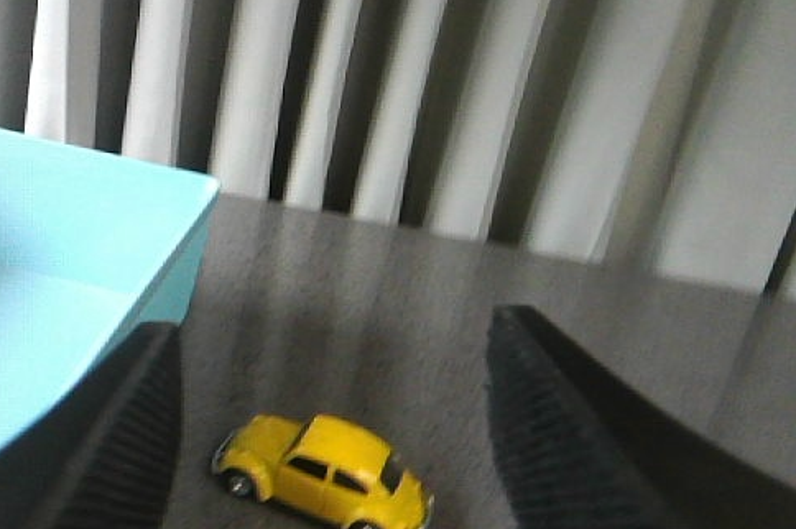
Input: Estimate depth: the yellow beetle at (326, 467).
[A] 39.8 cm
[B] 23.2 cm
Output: A
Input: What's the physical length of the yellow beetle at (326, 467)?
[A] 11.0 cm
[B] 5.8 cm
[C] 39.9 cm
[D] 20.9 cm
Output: A
